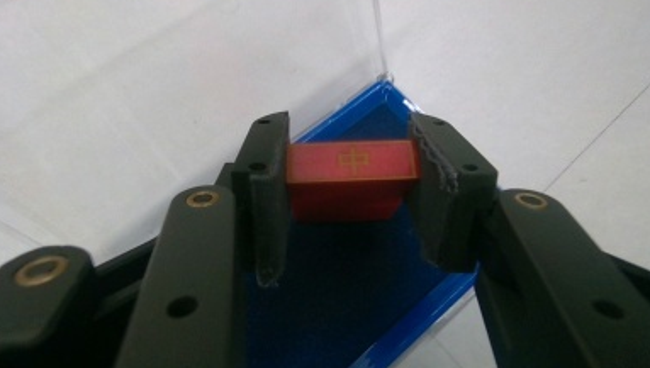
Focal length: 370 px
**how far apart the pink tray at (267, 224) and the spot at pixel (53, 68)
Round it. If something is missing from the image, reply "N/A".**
N/A

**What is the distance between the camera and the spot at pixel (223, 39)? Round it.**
About 0.18 m

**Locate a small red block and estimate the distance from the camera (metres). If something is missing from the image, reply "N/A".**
(350, 178), 0.10 m

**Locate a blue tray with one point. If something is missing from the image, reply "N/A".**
(362, 314)

